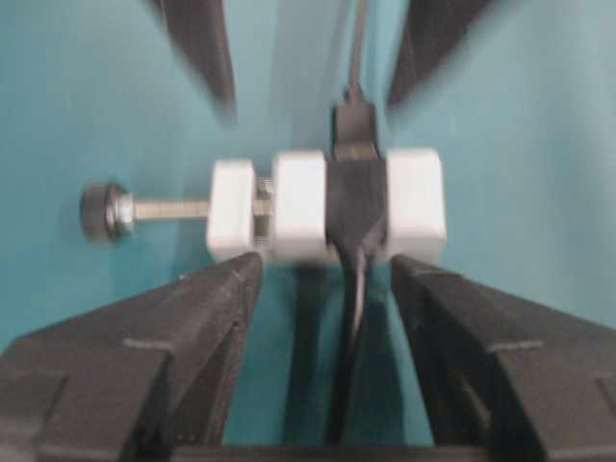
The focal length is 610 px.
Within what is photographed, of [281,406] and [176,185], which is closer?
[281,406]

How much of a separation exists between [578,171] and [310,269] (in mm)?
88

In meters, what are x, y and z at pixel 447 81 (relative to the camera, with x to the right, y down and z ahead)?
(0.050, -0.049, 0.206)

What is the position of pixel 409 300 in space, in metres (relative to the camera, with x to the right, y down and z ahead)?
(0.026, 0.017, 0.144)

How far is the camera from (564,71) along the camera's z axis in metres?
0.203

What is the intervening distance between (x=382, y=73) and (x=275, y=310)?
0.089 metres

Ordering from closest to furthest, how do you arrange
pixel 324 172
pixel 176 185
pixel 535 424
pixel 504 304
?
pixel 535 424
pixel 504 304
pixel 324 172
pixel 176 185

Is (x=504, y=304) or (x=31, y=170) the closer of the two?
(x=504, y=304)

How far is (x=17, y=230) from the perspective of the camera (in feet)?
0.643

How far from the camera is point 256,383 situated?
16.9cm

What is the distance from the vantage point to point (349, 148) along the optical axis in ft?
0.534

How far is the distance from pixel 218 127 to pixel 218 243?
5.9 cm

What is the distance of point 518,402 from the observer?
84mm

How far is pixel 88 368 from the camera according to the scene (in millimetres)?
90

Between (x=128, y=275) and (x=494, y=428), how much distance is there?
12.7 centimetres

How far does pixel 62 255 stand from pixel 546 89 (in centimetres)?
16.5

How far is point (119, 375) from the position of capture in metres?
0.088

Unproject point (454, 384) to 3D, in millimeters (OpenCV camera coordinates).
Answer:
(33, 32, 127)

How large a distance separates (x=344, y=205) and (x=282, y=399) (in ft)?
0.185

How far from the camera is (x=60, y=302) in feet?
0.606

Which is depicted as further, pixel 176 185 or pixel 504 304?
pixel 176 185

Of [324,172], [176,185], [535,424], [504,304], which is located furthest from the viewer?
[176,185]

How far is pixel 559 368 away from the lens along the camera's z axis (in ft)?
0.285
